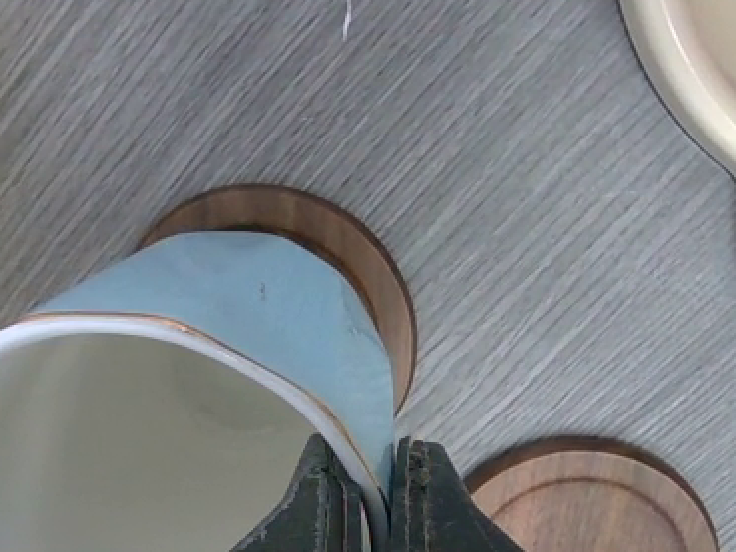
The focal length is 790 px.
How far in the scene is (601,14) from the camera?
208 mm

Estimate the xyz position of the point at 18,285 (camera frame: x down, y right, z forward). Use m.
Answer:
(0.003, -0.106, 0.243)

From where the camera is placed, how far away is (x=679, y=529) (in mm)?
227

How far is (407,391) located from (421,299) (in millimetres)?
28

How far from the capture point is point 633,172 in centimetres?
21.5

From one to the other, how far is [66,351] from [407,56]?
0.385ft

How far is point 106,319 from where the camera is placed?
0.116 meters

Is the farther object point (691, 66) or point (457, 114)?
point (457, 114)

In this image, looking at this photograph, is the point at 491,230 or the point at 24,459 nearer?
the point at 24,459

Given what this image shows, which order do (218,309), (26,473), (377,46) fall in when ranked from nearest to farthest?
(218,309) < (26,473) < (377,46)

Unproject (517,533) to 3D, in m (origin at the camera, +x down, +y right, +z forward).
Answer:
(0.080, 0.046, 0.234)

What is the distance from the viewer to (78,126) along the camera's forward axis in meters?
0.230

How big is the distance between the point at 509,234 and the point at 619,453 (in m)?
0.073

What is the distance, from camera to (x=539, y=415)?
0.760ft

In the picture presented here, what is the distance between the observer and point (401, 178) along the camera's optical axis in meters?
0.222

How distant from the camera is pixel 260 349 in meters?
0.122

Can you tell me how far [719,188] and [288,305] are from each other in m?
0.128

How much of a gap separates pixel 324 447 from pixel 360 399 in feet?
0.053

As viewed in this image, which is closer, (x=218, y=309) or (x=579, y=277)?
(x=218, y=309)

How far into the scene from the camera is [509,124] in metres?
0.216

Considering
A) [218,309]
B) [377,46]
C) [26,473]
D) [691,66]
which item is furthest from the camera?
[377,46]

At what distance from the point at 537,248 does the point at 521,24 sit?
0.059 meters

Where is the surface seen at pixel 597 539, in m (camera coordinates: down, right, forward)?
(0.081, 0.071, 0.232)
